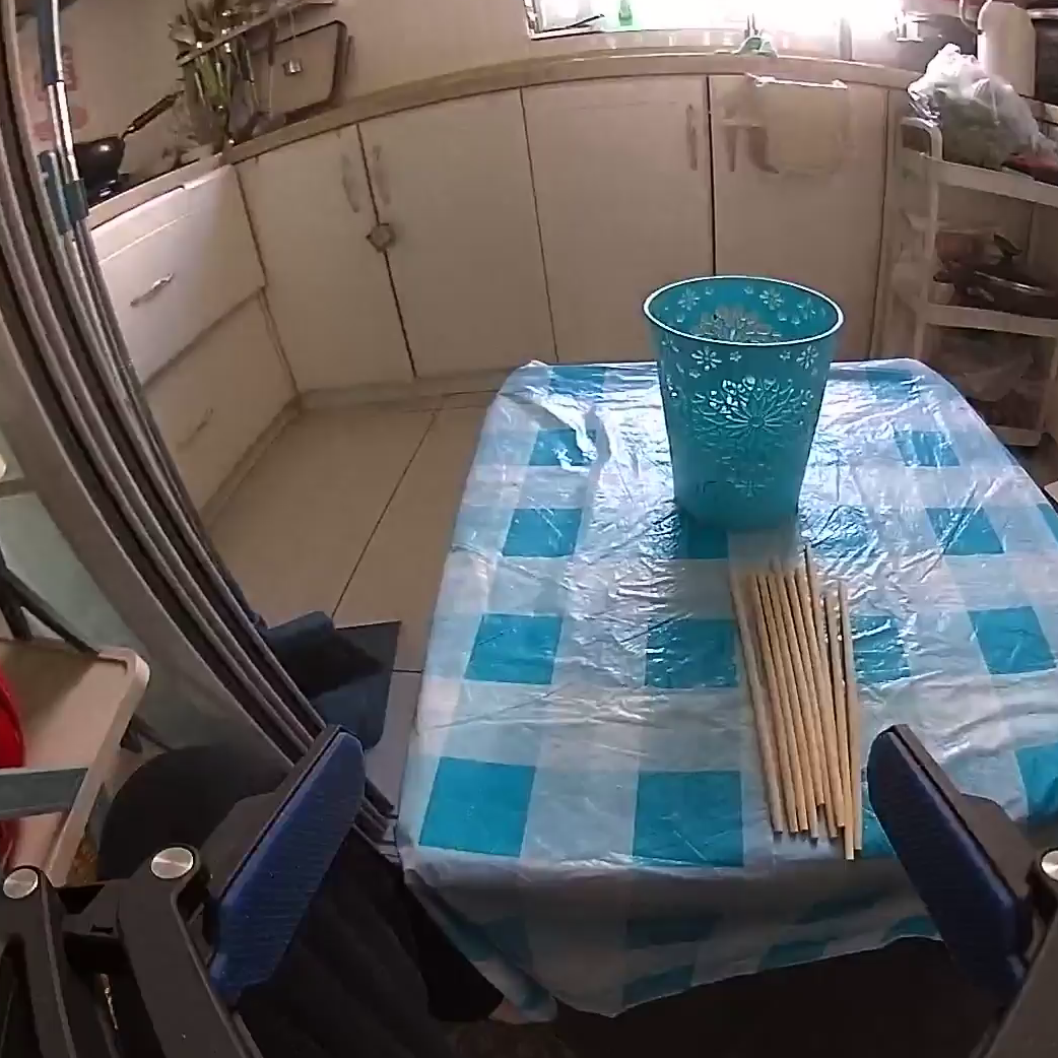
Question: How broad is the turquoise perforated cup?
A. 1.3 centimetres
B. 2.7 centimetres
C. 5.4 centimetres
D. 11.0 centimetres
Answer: D

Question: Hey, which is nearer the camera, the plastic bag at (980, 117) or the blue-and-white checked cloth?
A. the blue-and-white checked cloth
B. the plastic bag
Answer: A

